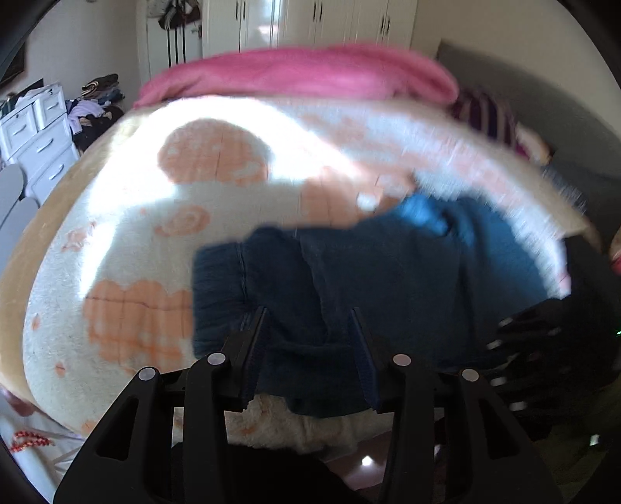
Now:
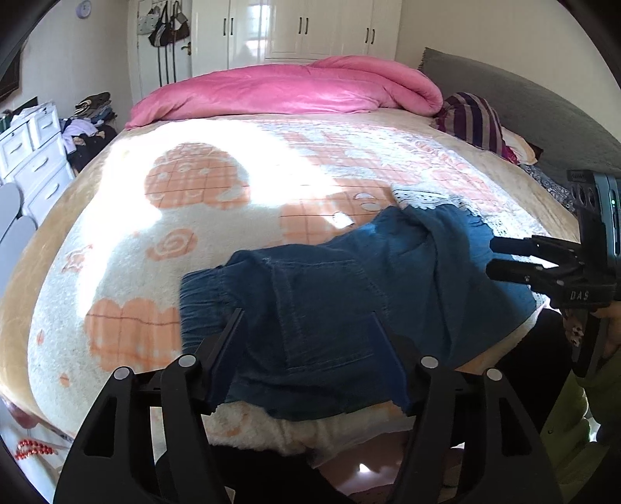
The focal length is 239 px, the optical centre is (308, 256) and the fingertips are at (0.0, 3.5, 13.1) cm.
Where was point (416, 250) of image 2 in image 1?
[443, 239]
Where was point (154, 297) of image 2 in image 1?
[161, 279]
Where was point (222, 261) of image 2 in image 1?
[238, 238]
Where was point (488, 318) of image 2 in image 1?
[508, 313]
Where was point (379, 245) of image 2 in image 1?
[406, 231]
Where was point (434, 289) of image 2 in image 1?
[459, 279]
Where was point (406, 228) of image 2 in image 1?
[432, 217]
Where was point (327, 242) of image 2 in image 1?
[351, 224]
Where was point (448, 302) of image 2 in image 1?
[473, 294]
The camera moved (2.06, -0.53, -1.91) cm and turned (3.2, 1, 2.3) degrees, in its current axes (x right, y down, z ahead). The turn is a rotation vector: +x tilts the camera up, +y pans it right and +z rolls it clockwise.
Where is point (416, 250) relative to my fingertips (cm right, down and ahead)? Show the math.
Same point in image 1: (443, 239)
Lens distortion: too large to triangulate
Depth: about 28.1 cm
Right of the camera: about 13.7 cm
Down from the camera: about -0.7 cm
From the fingertips = (right, down, depth) - fingertips = (13.7, -0.7, 28.1) - (0.0, 3.5, 13.1) = (13.7, -4.2, 15.0) cm
Between the fingers? no
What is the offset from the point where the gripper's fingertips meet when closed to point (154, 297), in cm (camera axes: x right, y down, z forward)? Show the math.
Same point in image 1: (161, 279)
Lens distortion: too large to triangulate
Depth: about 21.2 cm
Right of the camera: about -16.3 cm
Down from the camera: about 4.4 cm
From the fingertips = (right, down, depth) - fingertips = (-16.3, 4.4, 21.2) - (0.0, 3.5, 13.1) = (-16.3, 0.9, 8.1) cm
Between the fingers? no
